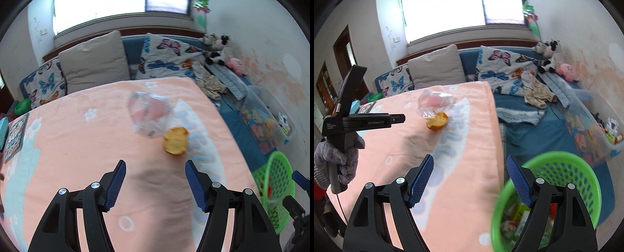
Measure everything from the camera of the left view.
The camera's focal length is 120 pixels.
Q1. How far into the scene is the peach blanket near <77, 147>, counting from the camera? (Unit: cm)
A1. Roughly 23.1cm

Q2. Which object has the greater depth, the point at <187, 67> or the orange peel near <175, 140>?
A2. The point at <187, 67>

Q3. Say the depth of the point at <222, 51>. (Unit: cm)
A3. Roughly 78.6cm

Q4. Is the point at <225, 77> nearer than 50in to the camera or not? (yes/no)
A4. Yes

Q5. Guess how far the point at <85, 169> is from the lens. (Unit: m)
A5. Roughly 0.203m

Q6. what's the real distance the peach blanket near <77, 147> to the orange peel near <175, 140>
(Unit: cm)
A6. Roughly 21.8cm

